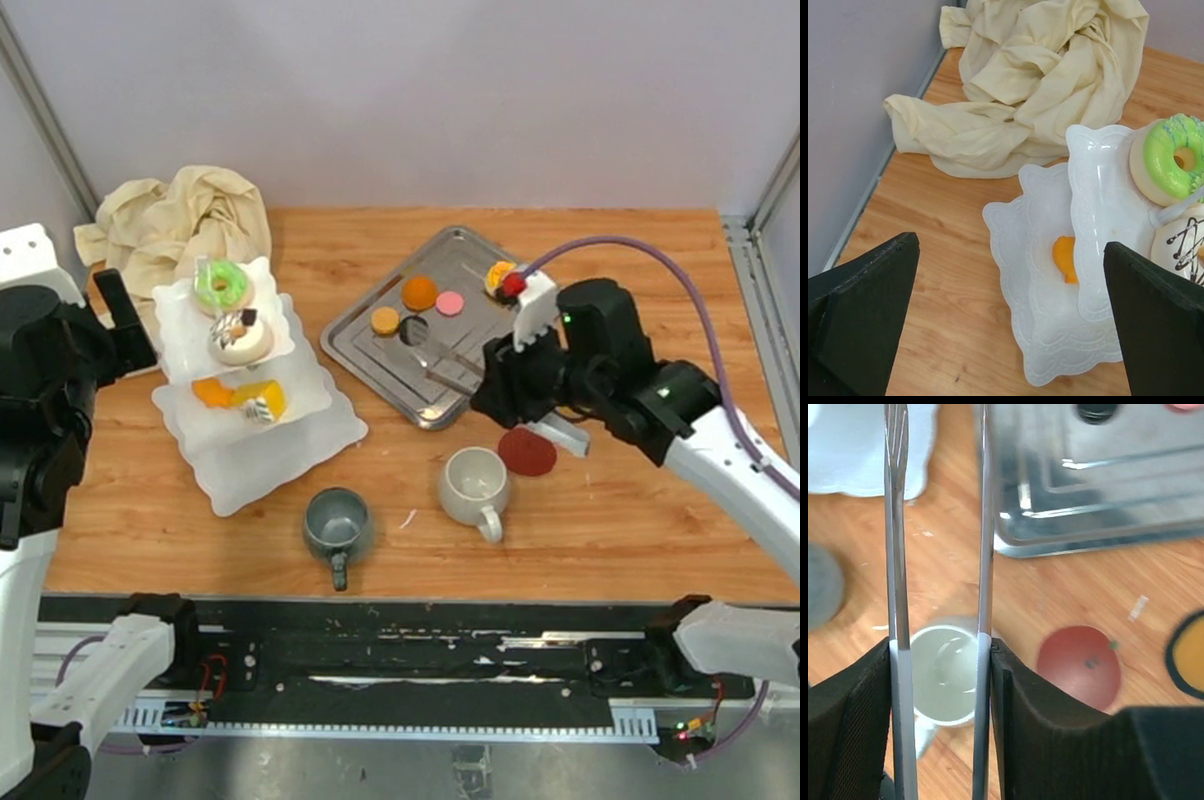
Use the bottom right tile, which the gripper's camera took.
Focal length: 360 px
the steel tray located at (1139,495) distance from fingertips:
0.285 metres
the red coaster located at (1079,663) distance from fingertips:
0.227 metres
